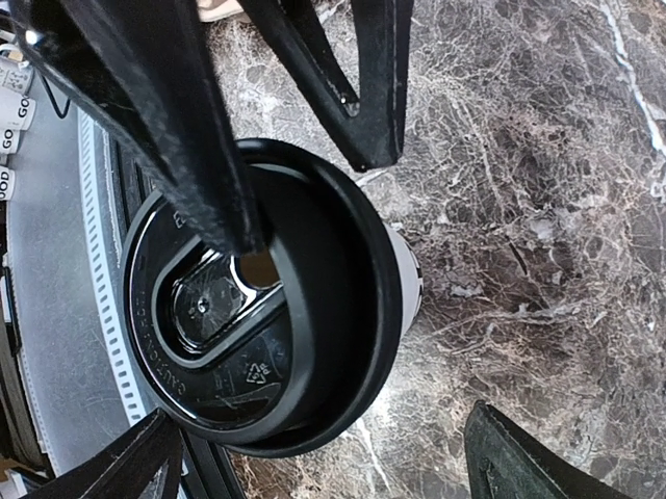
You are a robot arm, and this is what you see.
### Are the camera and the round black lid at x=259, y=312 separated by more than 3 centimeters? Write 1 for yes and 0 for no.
1

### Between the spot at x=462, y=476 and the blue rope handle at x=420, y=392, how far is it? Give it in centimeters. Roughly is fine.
Not in the image.

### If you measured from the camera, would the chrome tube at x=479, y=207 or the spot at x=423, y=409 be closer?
Not in frame.

